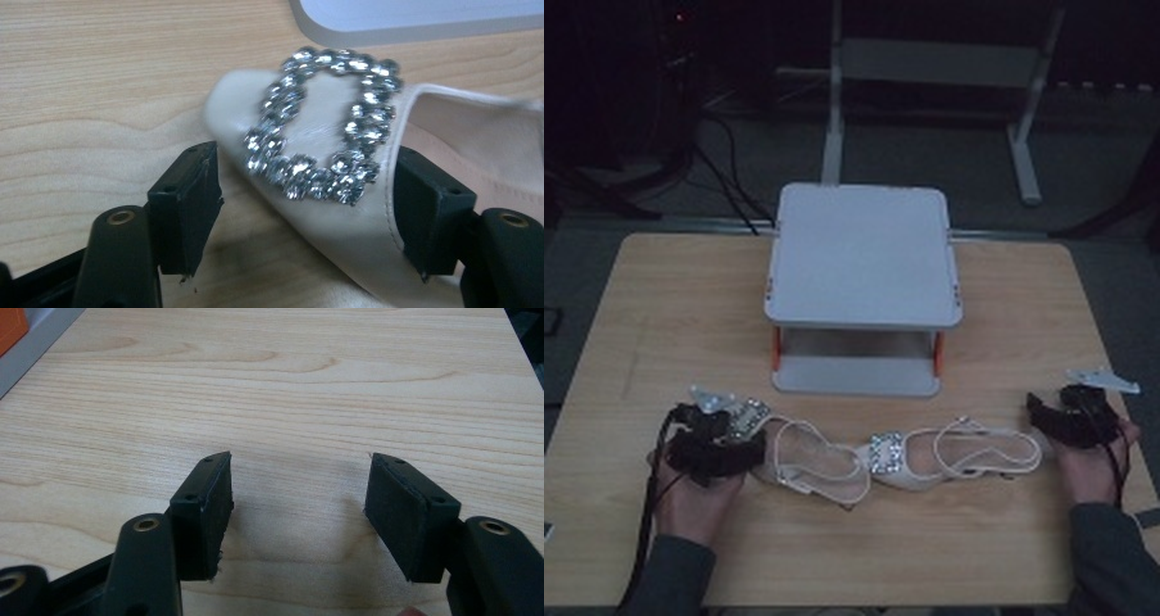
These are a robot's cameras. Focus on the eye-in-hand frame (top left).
Camera distance of the surface at (49, 54)? Answer: 14 cm.
What distance is the cream slingback shoe @ (334, 225) from the camera at? Answer: 8 cm.
The surface at (83, 134) and the rhinestone buckle @ (325, 126): which one is nearer to the camera? Answer: The rhinestone buckle @ (325, 126).
The cream slingback shoe @ (334, 225) from the rhinestone buckle @ (325, 126), distance? Answer: 4 cm.
Camera-to-surface at (8, 110) range? Answer: 13 cm.
The surface at (131, 281) is it farther from camera than the surface at (260, 125)? True or false? Answer: False.
